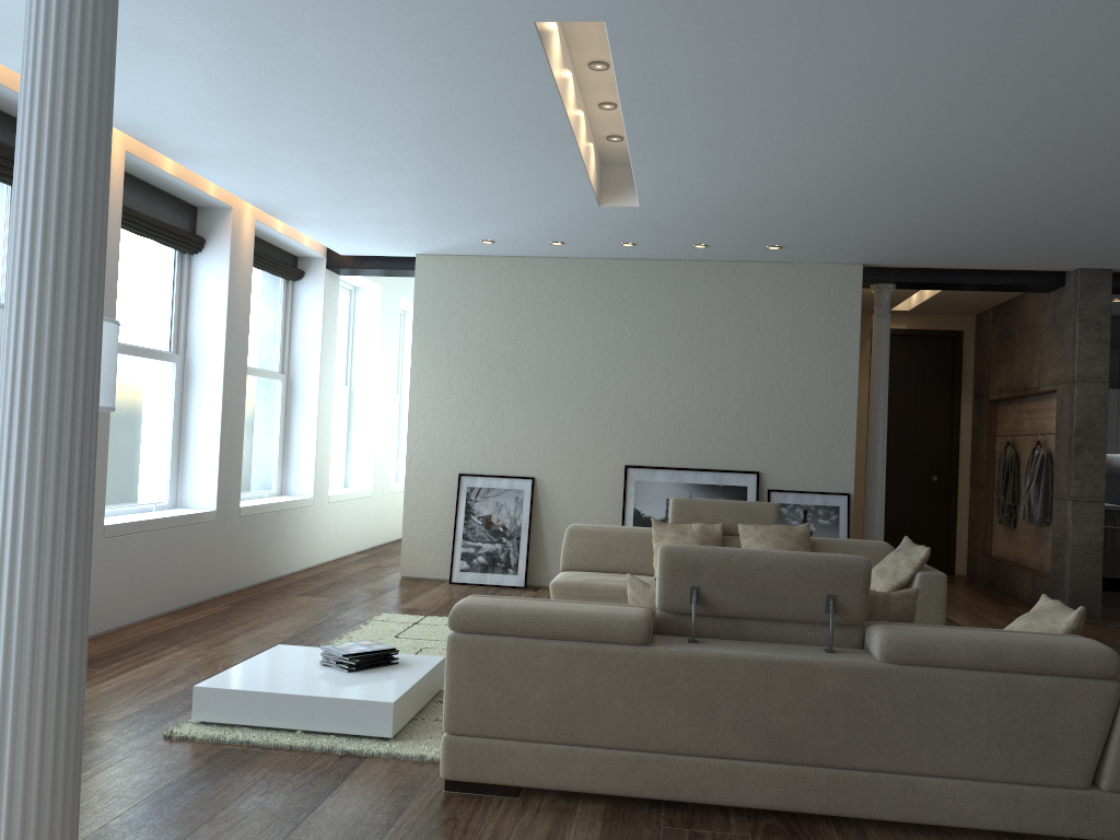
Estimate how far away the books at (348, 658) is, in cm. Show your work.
Edges: (321, 655), (374, 658)
Physical span ~ 26.2 cm
Span in pixels = sqrt((374 - 321)**2 + (658 - 655)**2) = 53 px
Focal length ~ 970 px
Depth = focal length * physical span / span in pixels = 970 * 26.2 / 53 = 479.5 cm
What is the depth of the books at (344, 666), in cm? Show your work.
Edges: (320, 661), (373, 666)
Physical span ~ 26.6 cm
Span in pixels = sqrt((373 - 320)**2 + (666 - 661)**2) = 53 px
Depth = focal length * physical span / span in pixels = 970 * 26.6 / 53 = 486.8 cm
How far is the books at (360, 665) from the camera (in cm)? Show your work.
Edges: (321, 664), (398, 661)
Physical span ~ 38.1 cm
Span in pixels = sqrt((398 - 321)**2 + (664 - 661)**2) = 77 px
Depth = focal length * physical span / span in pixels = 970 * 38.1 / 77 = 480.0 cm
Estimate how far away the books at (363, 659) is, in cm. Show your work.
Edges: (321, 660), (397, 658)
Physical span ~ 37.3 cm
Span in pixels = sqrt((397 - 321)**2 + (660 - 658)**2) = 76 px
Depth = focal length * physical span / span in pixels = 970 * 37.3 / 76 = 476.1 cm
